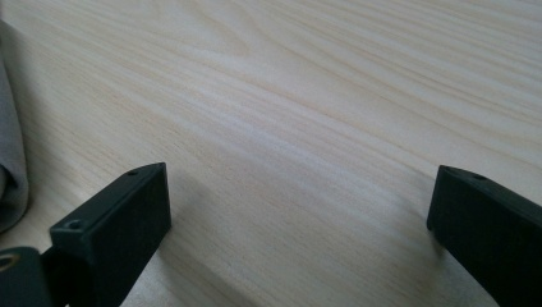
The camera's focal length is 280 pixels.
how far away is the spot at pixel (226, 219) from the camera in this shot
It's 10.1 centimeters away.
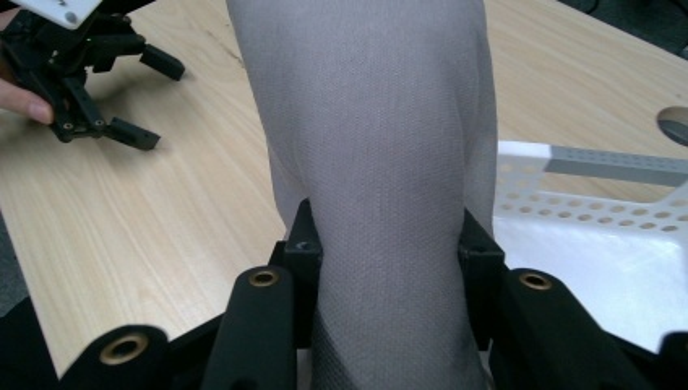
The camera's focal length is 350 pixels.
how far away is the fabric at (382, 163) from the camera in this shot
It's 7.8 centimeters away.
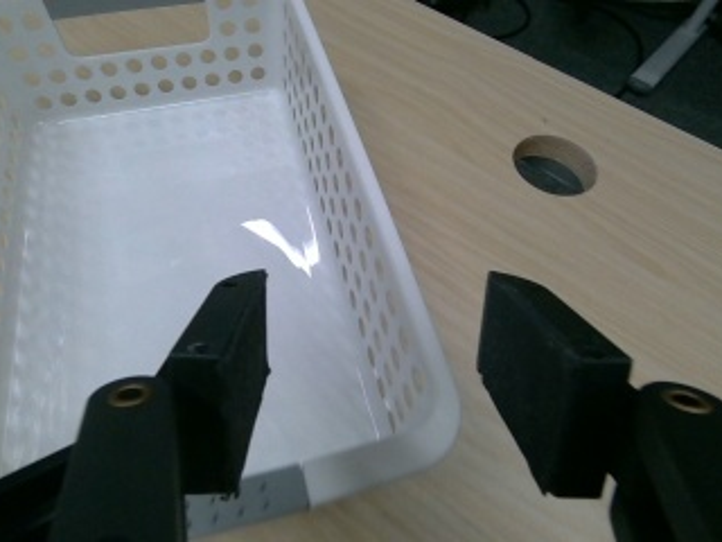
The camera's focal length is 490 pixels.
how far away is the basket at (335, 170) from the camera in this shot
It's 21.1 centimeters away.
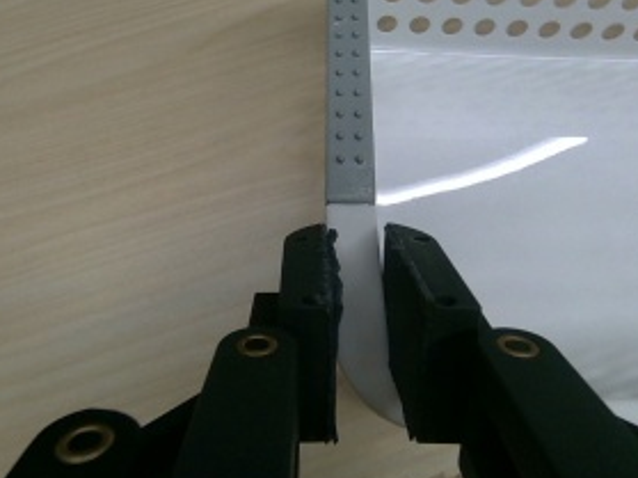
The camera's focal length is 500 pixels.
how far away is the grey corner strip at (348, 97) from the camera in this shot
It's 13.6 centimeters away.
